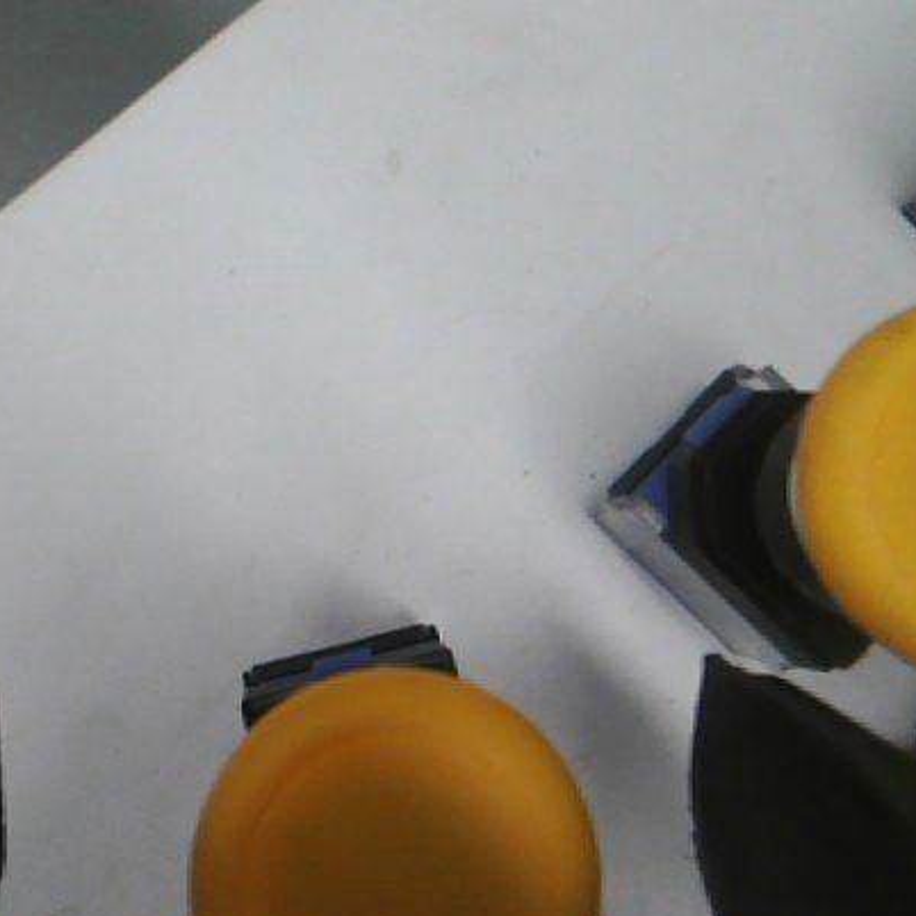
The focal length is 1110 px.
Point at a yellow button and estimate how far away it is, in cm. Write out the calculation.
Position in the image: (395, 882)
Endpoints: (192, 879), (598, 879)
Size in pixels = 598 - 192 = 406 px
Actual size ~ 3.8 cm
Depth = focal length * actual size / size in pixels = 1110 * 3.8 / 406 = 10.4 cm
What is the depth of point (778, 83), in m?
0.189
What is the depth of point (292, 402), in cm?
18.3
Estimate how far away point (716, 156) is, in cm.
18.8
